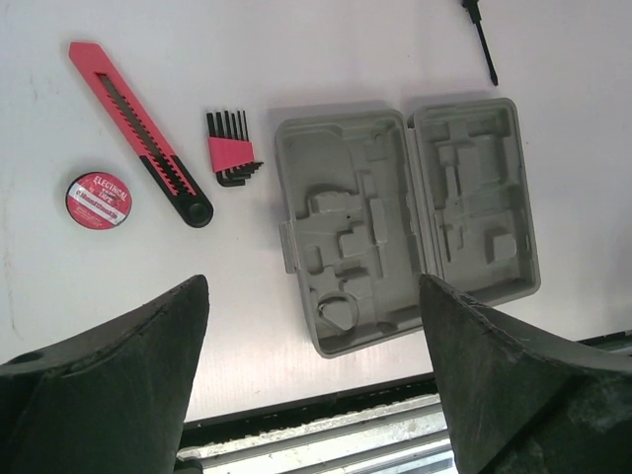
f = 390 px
Along the gripper's axis, how far is the case @ column 396, row 199 ahead of the jaws? Roughly is fine.

The case @ column 396, row 199 is 0.18 m ahead.

Sideways, where's the round red disc @ column 97, row 197 compared to the fingertips? Roughly is fine.

My estimate is 0.16 m to the left.

In a straight line, how far is the red-and-black utility knife @ column 93, row 63 from the fingertips? Roughly is fine.

It's 0.25 m.

can u tell if the small thin screwdriver @ column 477, row 17 is left or right of gripper

Hmm, right.

Left or right: which way must the jaws travel to line up with the case @ column 396, row 199?

Right.

